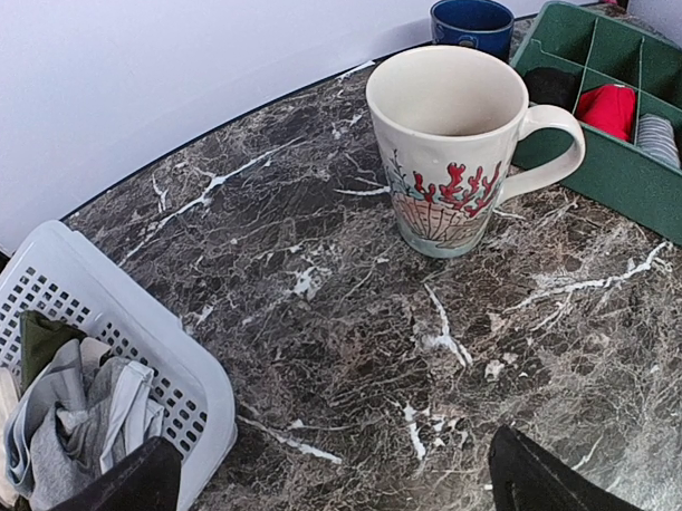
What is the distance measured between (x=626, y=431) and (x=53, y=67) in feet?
2.033

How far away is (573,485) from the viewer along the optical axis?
58mm

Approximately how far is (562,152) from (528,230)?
0.238 feet

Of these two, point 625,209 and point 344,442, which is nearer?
point 344,442

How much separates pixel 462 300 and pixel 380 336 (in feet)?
0.223

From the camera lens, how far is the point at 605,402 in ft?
0.711

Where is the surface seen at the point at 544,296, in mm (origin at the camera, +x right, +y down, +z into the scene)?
(156, 31, 266)

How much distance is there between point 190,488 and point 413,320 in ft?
0.622

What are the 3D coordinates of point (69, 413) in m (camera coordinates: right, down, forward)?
(-0.194, 0.114, 0.211)

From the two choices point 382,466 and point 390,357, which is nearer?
point 382,466

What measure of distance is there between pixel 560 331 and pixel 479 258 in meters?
0.087

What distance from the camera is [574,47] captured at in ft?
1.182

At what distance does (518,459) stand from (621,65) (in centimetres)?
48.4

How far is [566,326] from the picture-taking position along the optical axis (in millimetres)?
251

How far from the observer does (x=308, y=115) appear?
41.1cm

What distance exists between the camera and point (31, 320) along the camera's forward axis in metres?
0.250

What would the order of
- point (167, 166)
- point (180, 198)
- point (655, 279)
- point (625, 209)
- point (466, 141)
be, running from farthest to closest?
point (167, 166)
point (180, 198)
point (625, 209)
point (655, 279)
point (466, 141)

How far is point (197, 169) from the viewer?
0.404m

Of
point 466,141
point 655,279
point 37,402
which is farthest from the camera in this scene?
point 655,279

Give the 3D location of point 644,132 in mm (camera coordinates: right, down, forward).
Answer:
(279, -112, 262)

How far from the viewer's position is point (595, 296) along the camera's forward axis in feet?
0.842

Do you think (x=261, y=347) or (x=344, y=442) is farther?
(x=261, y=347)

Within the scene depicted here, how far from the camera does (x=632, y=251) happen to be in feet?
0.872
